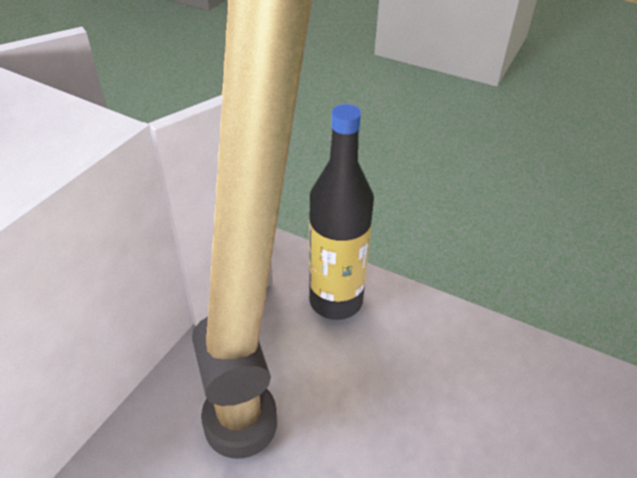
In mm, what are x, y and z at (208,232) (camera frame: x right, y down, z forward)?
(-128, -8, 692)

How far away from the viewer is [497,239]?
1967 mm

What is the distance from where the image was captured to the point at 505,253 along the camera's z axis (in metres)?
1.92

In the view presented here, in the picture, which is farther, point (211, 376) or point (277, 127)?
point (211, 376)

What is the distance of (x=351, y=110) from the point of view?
0.61 meters

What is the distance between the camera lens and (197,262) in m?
0.71

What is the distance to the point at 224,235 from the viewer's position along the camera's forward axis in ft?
1.50

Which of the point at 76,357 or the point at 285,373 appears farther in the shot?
the point at 285,373

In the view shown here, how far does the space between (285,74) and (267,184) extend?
86 millimetres

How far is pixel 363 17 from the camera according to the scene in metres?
3.15

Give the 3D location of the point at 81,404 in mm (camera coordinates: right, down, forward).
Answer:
(-255, 178, 636)

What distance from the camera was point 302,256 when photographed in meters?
0.88

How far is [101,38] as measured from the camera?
2932mm

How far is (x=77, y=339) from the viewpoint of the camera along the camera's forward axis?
0.59 meters

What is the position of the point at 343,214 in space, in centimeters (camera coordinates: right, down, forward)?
(2.9, -2.7, 66.5)

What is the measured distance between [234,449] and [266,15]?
1.539 ft

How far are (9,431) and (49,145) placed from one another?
0.883ft

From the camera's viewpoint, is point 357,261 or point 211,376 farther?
point 357,261

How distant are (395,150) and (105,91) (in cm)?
129.9

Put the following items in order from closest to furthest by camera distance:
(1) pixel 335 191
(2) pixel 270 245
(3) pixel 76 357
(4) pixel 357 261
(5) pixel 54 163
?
(2) pixel 270 245
(5) pixel 54 163
(3) pixel 76 357
(1) pixel 335 191
(4) pixel 357 261

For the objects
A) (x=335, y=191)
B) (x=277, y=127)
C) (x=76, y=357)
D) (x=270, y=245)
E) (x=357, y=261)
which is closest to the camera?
(x=277, y=127)

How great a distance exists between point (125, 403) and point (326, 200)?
34.0 centimetres

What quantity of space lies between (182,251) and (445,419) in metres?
0.36
